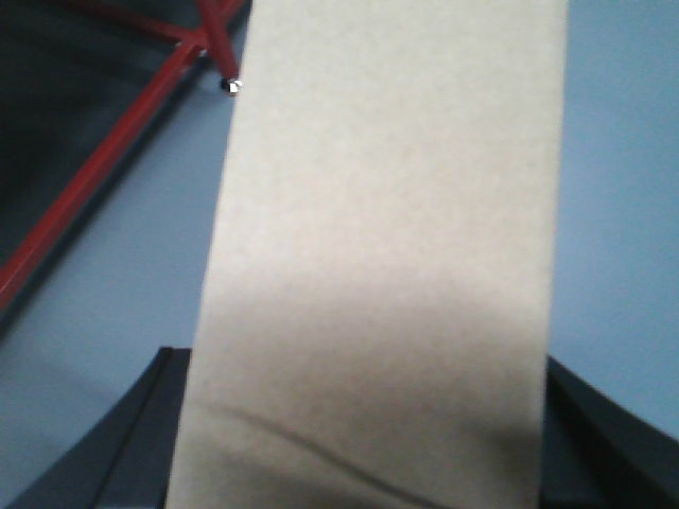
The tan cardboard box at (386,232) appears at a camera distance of 9.3 centimeters.
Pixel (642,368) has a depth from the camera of 104.8 centimeters.
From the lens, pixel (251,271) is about 9.3 centimeters away.
